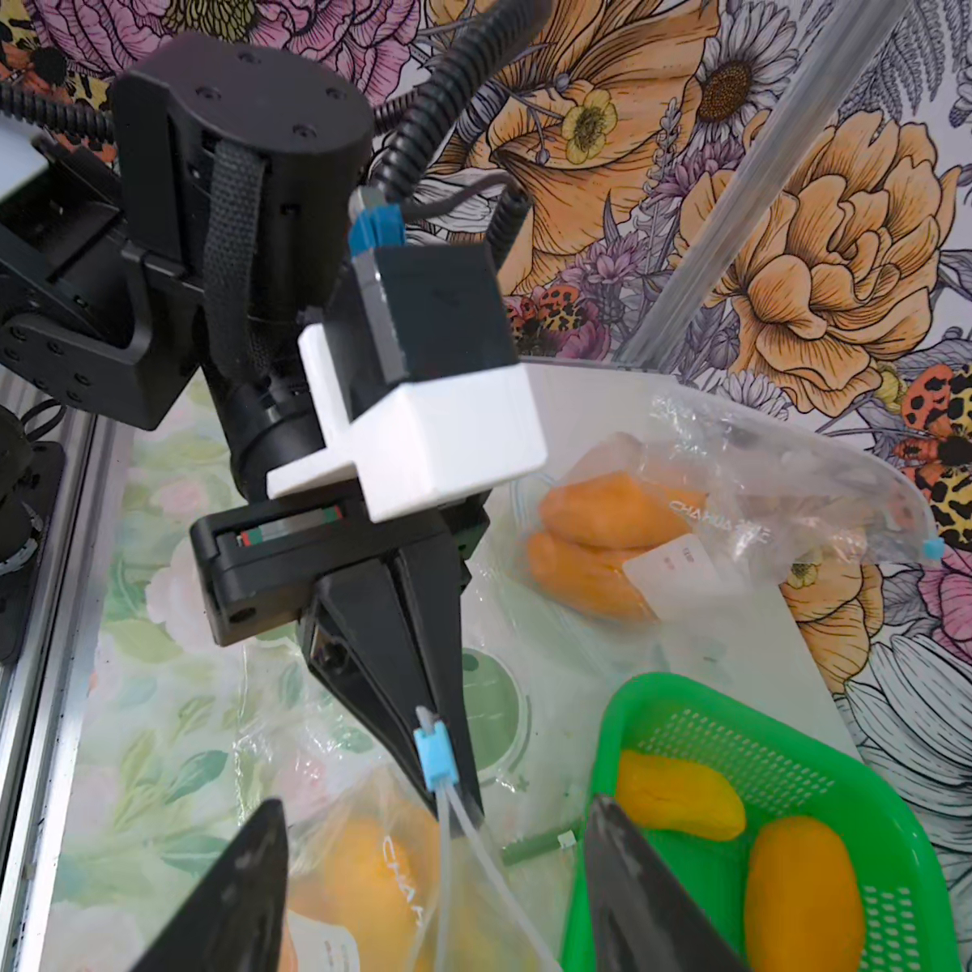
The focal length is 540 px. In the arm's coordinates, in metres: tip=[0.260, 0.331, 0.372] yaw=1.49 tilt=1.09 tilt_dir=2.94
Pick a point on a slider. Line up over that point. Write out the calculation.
Slider: pixel (436, 753)
Where the gripper would land: (321, 891)
Gap right in the picture ≈ 0.011 m
Gap up in the picture ≈ 0.022 m
Picture right, in the arm's axes = (cos(yaw), sin(yaw)) = (cos(1.49), sin(1.49)) = (0.081, 0.997)
Picture up, in the arm's axes = (-sin(yaw), cos(yaw)) = (-0.997, 0.081)
Move = gap right × picture right + gap up × picture up = 0.011 × (0.081, 0.997) + 0.022 × (-0.997, 0.081) = (-0.021, 0.013) m
Target = tip + move = (0.260, 0.331) + (-0.021, 0.013) = (0.239, 0.344) m
Distance to move = √((-0.021)² + 0.013²) = 0.025 m
Lined up before moving (within 0.02 m)? 0.025 ≥ 0.02, so no
